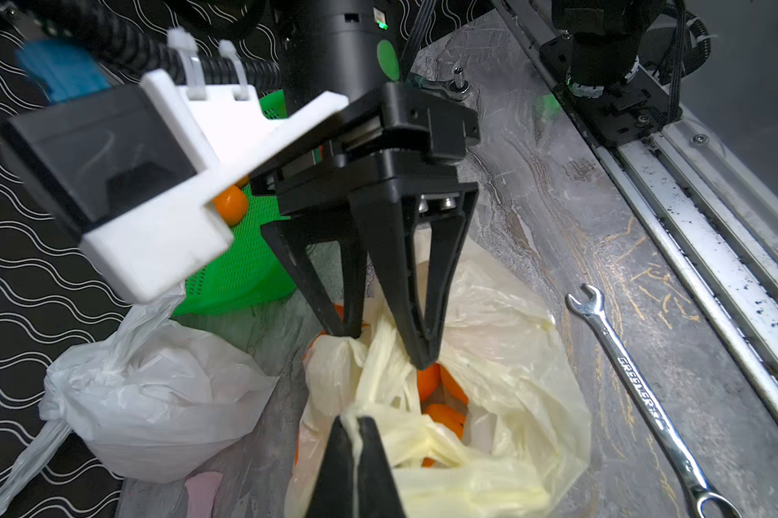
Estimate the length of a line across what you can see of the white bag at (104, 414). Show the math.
Physical size ~ 16.2 cm
Edges: (63, 352), (148, 480)
Apparent size = sqrt((148 - 63)**2 + (480 - 352)**2) = 154 px
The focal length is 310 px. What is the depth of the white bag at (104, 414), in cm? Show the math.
Distance from the camera = focal length * physical size / apparent size = 310 * 16.2 / 154 = 32.6 cm
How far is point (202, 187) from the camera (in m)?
0.080
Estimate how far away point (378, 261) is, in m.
0.124
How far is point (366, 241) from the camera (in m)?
0.123
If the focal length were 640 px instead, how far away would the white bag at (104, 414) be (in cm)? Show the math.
Distance from the camera = focal length * physical size / apparent size = 640 * 16.2 / 154 = 67.3 cm
